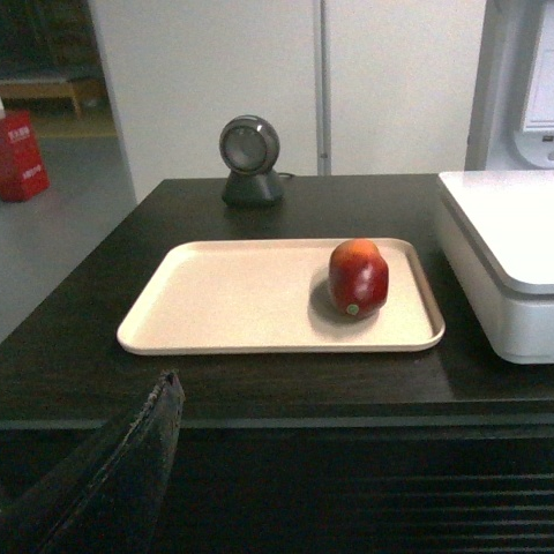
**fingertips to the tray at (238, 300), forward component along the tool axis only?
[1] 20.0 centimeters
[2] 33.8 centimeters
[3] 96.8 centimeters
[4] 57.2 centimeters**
2

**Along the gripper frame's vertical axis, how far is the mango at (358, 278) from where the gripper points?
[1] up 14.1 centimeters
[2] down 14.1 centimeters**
2

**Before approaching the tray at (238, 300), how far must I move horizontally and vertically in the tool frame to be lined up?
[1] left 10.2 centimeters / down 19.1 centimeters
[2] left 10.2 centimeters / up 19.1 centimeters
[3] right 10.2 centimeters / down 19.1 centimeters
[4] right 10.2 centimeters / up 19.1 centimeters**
1

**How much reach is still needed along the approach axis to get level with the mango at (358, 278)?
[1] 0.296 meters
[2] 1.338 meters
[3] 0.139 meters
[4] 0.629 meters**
1

